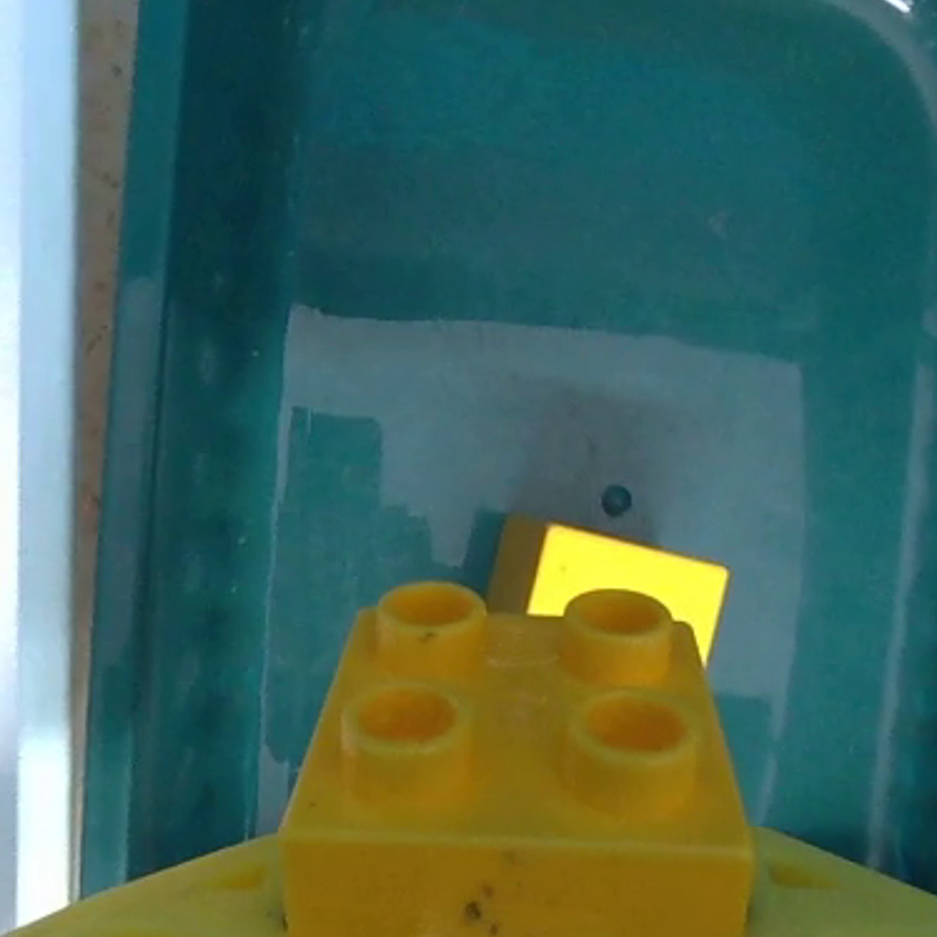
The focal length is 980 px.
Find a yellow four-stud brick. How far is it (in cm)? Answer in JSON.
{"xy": [509, 875], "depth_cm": 6.1}
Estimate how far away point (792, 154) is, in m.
0.192
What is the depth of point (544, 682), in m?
0.080
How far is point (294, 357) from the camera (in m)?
0.175
